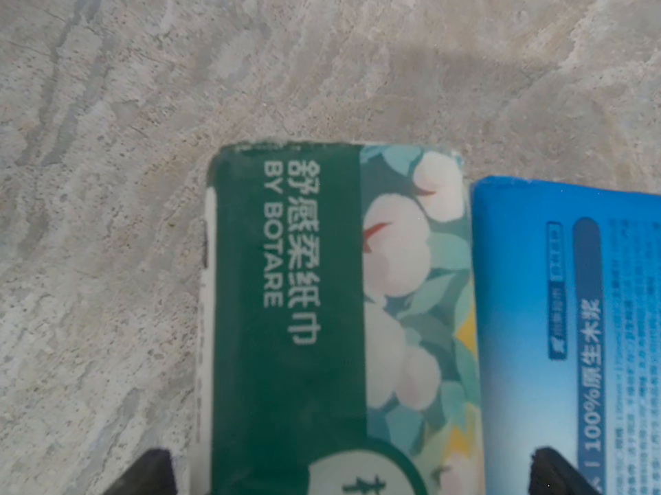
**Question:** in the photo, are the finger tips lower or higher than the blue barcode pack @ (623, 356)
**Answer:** The finger tips are lower in the photo.

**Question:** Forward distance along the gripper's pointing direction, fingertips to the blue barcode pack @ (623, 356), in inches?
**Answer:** Roughly 0.9 in.

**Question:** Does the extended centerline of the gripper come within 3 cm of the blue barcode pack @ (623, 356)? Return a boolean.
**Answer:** False

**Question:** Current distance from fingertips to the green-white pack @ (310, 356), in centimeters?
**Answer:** Distance is 2.8 cm.

